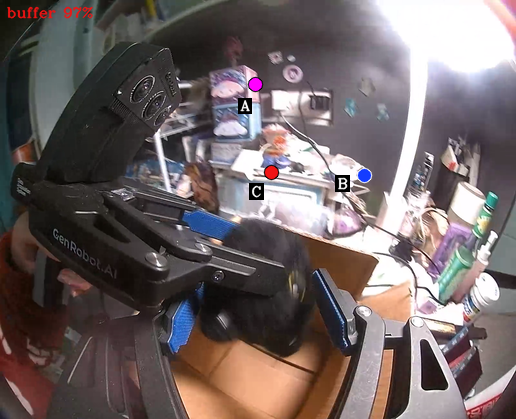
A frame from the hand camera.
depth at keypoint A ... 401mm
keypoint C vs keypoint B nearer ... keypoint C
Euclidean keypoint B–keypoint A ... 366mm
